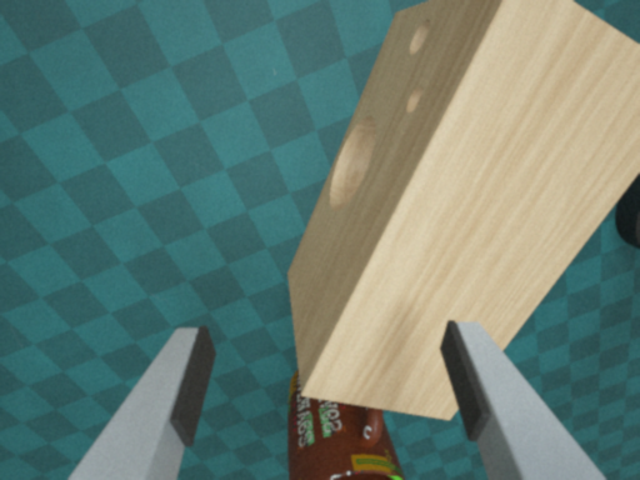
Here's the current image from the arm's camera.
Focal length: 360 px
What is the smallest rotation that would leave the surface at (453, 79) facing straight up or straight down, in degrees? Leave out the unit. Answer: 90
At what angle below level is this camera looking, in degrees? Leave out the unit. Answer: 62
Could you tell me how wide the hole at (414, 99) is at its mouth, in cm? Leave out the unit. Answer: 1
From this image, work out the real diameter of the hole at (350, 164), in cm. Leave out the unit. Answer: 5
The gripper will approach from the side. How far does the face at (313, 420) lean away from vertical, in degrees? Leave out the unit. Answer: 2
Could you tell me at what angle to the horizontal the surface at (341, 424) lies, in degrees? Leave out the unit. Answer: 89
